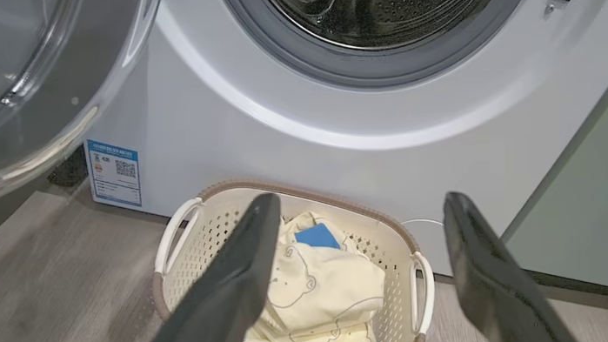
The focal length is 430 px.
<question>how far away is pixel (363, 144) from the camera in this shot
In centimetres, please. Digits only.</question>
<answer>53.7</answer>
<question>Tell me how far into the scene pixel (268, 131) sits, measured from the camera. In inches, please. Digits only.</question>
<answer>21.3</answer>
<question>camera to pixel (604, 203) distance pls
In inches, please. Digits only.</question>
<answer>21.0</answer>
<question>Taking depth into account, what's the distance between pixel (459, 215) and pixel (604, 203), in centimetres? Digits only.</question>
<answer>58.6</answer>
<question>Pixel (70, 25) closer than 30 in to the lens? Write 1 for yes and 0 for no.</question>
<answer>1</answer>
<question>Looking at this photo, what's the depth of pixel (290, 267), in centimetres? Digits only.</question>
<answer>49.8</answer>
